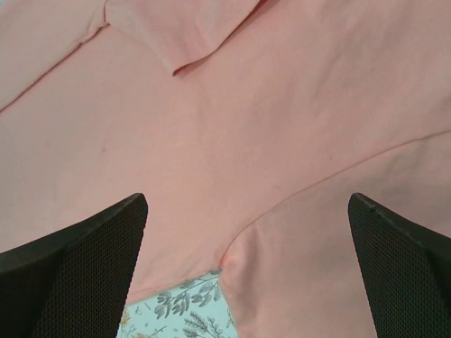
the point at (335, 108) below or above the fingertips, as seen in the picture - above
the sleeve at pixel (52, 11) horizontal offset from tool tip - left by 20.3 centimetres
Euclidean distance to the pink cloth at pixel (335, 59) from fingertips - 12.9 centimetres
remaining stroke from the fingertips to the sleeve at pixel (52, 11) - 26.4 centimetres
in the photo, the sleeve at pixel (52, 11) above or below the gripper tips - above
